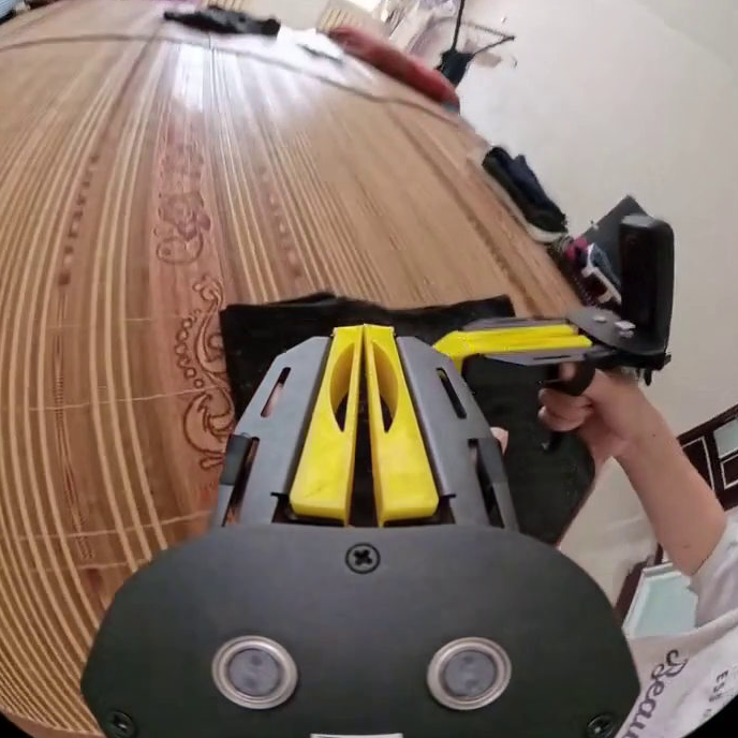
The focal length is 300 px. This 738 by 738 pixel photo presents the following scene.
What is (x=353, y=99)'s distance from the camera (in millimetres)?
675

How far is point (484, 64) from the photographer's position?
86.74 inches

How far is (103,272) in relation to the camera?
0.19 m

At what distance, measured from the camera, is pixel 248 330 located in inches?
9.67

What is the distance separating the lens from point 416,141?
2.362 feet

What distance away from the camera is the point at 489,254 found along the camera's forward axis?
1.972ft

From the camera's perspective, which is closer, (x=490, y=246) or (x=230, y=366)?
(x=230, y=366)

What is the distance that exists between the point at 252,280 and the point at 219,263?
0.04 meters

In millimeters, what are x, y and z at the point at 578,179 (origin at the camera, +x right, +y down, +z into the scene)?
(2163, -1829, 2221)

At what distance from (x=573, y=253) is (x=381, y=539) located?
1.03m

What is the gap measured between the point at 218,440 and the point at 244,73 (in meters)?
0.79

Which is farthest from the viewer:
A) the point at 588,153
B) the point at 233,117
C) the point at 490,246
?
the point at 588,153

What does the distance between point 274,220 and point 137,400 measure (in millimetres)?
250

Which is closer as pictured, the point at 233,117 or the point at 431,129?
the point at 233,117

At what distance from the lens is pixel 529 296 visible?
58.7 cm

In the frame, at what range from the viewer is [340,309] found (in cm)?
30.6

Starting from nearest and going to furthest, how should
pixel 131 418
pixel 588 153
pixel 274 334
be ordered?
pixel 131 418 < pixel 274 334 < pixel 588 153

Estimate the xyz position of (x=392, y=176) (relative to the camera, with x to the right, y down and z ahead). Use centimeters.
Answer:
(4.9, -38.8, 53.3)

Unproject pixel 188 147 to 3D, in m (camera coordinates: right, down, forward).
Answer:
(-0.245, -0.288, 0.289)

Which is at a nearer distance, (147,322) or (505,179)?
(147,322)

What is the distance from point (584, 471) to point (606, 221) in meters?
2.60

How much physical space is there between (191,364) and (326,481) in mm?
193

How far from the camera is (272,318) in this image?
0.26 m
